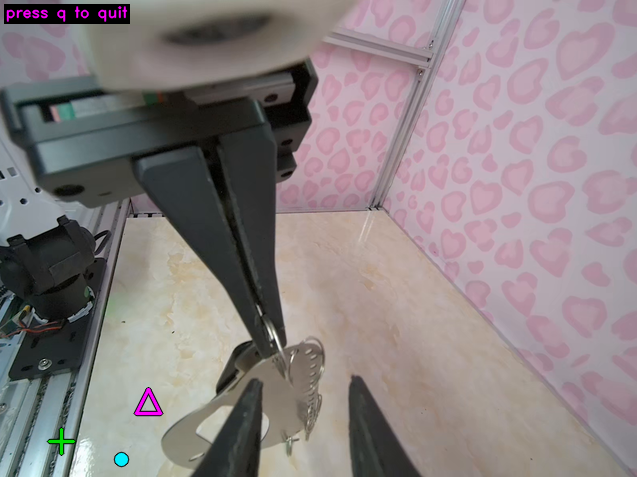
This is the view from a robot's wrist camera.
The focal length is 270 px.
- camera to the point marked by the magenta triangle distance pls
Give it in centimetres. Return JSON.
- {"estimate_cm": 33}
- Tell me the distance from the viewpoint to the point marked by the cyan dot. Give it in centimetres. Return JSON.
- {"estimate_cm": 28}
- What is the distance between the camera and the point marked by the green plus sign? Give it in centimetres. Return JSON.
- {"estimate_cm": 28}
